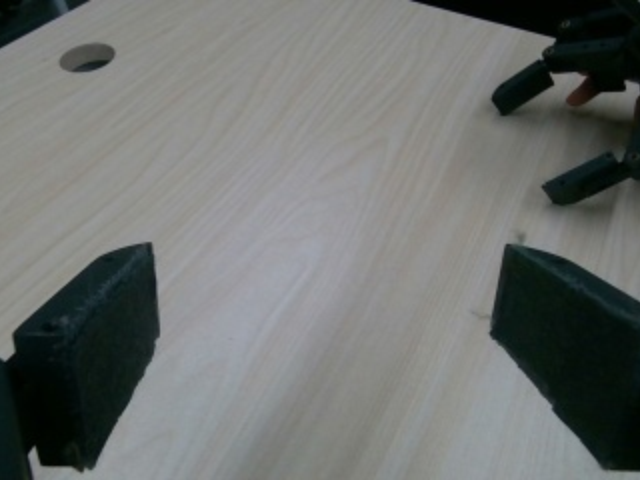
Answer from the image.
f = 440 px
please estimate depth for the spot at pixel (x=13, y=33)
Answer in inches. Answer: 63.1 in
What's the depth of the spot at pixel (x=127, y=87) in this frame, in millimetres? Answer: 356 mm
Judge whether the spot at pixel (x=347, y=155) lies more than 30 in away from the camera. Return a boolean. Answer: false
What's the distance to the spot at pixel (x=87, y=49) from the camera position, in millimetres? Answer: 397 mm
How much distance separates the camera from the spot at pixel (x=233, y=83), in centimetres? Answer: 36.2 cm
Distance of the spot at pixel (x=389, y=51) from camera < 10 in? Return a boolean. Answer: false
